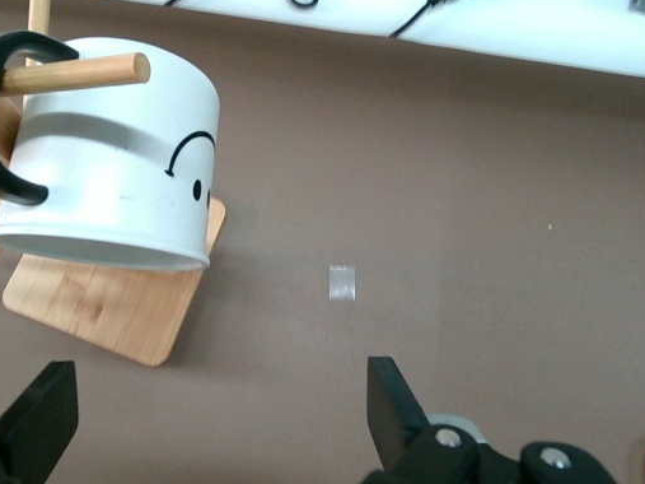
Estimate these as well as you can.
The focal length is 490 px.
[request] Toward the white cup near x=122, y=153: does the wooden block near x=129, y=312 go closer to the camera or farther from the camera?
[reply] closer
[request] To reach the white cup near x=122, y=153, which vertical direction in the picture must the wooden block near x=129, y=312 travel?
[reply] up
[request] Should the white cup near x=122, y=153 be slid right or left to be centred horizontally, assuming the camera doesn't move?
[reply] right
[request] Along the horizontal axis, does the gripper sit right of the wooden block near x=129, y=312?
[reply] Yes.
